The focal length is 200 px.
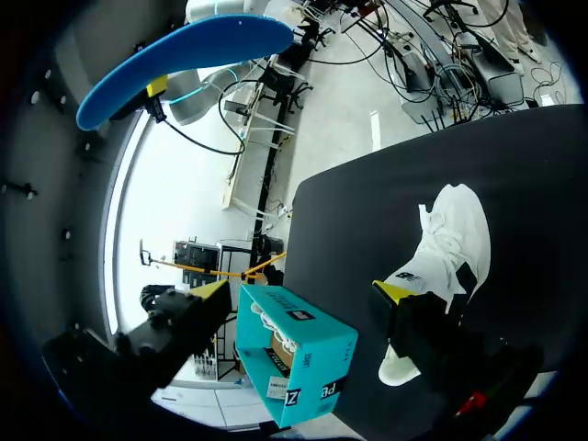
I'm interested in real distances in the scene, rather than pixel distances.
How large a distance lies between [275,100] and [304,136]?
1.00 meters

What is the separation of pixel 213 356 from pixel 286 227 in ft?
7.96

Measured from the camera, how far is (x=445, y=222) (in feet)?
0.64

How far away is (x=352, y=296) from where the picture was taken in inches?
15.55

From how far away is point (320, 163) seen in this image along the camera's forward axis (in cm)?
208.3

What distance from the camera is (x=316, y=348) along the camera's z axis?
0.29 meters

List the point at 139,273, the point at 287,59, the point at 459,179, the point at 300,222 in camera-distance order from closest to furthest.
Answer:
the point at 459,179 → the point at 300,222 → the point at 139,273 → the point at 287,59

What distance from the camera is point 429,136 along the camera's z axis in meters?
0.29

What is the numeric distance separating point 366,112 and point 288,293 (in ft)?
5.46

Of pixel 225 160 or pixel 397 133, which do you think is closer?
pixel 397 133

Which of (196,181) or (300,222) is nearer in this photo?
(300,222)

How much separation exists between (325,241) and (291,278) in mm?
209

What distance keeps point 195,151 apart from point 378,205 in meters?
3.15

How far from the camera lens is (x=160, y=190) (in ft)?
7.90

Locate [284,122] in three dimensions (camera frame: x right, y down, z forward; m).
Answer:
(-0.275, -1.797, 3.416)

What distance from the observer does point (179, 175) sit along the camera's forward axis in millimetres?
2576

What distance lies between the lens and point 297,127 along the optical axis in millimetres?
2839

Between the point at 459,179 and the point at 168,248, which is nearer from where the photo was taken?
the point at 459,179

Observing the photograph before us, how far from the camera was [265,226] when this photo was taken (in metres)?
3.07

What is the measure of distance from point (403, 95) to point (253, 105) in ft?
8.54

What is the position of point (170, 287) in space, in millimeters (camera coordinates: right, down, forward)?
(-1648, 914, 1965)

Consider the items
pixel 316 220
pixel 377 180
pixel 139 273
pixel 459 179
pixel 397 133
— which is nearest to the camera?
pixel 459 179

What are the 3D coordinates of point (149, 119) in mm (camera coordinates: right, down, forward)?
(-2530, -1629, 2233)
